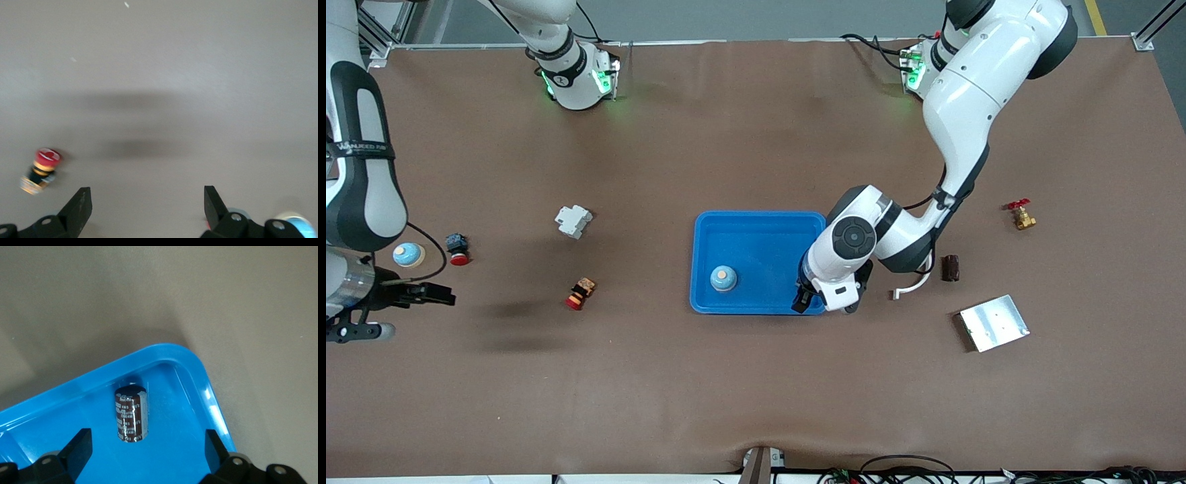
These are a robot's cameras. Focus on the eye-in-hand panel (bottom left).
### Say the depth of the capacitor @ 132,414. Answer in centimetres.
16.8

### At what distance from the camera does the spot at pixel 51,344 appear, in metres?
0.180

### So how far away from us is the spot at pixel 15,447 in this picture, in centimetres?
20.8

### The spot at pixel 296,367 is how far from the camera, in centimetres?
19.1

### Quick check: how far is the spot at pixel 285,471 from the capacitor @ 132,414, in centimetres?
11.4

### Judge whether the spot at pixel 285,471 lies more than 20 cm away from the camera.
no

